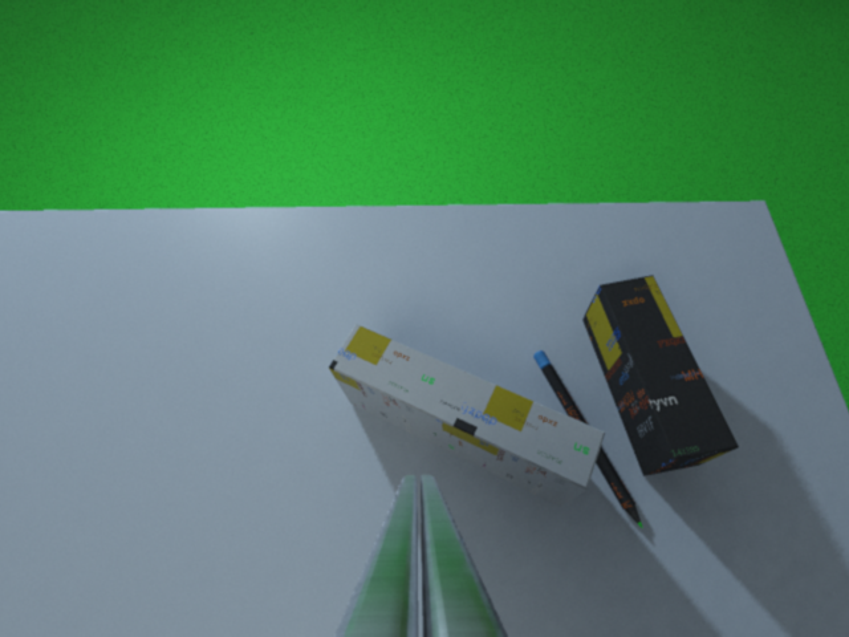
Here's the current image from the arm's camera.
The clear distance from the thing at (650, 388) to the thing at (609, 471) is 0.5 inches.
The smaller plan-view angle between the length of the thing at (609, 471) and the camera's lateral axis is 67 degrees.
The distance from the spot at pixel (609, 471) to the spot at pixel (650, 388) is 1.9 inches.
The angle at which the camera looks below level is 61 degrees.
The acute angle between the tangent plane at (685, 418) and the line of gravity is 90 degrees.
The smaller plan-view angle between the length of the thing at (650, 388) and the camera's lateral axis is 80 degrees.
